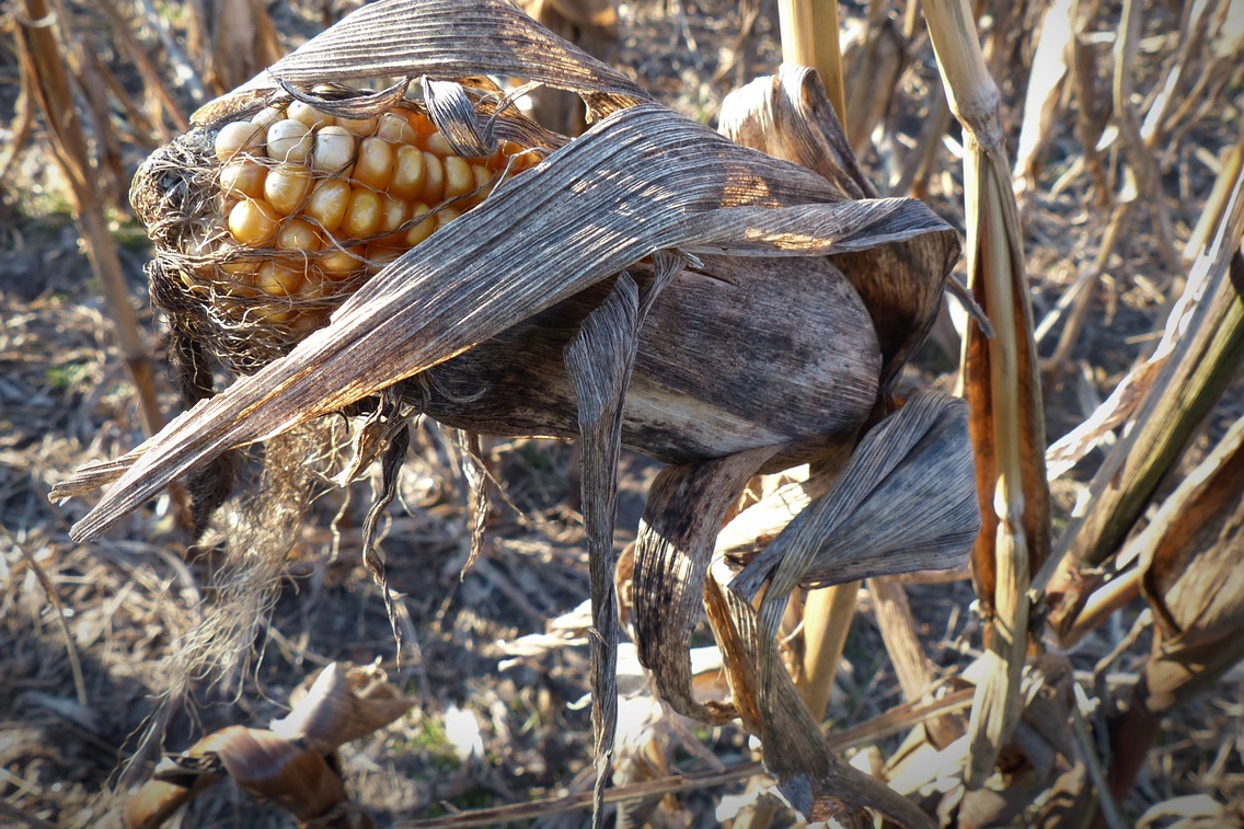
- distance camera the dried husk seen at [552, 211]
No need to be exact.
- Estimated at 198 millimeters.
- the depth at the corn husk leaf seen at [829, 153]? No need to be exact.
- I'd estimate 237 millimeters.
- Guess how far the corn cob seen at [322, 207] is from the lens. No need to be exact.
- Around 205 millimeters.
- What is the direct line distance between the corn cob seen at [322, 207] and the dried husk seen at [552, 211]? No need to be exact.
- Straight line: 48 millimeters.
